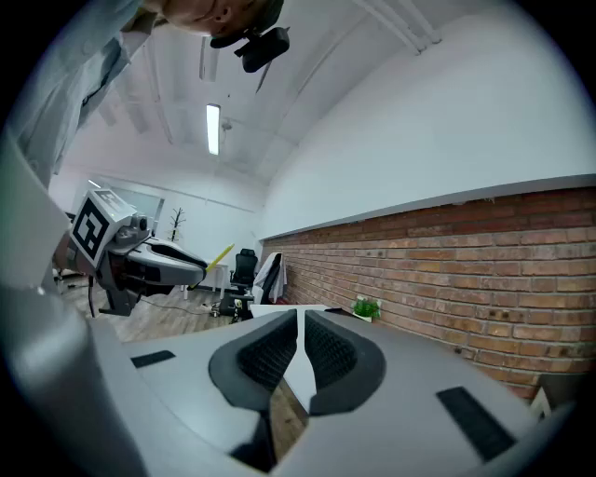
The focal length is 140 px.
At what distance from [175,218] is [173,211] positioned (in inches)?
7.92

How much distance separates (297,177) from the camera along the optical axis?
2.01 m

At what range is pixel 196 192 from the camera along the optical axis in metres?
3.07

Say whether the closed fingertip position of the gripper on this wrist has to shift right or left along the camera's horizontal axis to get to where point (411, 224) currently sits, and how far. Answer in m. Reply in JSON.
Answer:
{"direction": "right", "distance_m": 0.627}

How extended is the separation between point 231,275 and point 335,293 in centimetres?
273.9

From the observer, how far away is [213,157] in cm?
311.8

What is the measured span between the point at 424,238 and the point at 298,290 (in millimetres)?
1332

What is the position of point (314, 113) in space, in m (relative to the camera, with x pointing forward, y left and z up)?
(1.748, -0.222, 1.928)

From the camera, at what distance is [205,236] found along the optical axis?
10.280 feet

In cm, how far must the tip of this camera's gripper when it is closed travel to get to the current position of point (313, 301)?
131.3

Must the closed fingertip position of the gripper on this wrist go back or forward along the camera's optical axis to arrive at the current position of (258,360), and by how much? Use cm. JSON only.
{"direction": "back", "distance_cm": 4.5}

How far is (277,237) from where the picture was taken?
267.9 cm

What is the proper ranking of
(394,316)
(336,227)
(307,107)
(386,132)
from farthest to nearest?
(307,107) > (336,227) > (386,132) > (394,316)

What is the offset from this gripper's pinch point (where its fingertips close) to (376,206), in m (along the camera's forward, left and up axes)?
(0.628, -0.443, 0.234)

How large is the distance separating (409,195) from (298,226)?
3.860 feet

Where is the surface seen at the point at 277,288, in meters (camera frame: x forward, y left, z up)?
(1.675, 0.282, -0.619)

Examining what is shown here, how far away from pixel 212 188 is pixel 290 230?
292.4 centimetres

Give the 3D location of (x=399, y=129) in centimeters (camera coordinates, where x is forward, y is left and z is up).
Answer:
(60.0, -58.8, 64.3)

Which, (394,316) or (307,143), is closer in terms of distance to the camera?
(394,316)

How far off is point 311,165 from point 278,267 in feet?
4.35

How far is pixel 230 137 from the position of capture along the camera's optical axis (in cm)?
238.4

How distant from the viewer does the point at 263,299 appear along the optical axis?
5.163ft

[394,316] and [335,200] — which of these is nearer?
[394,316]

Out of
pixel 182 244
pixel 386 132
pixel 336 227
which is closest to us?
pixel 386 132

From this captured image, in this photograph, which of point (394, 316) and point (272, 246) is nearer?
point (394, 316)

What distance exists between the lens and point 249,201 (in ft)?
12.43

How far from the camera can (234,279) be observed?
10.023 ft
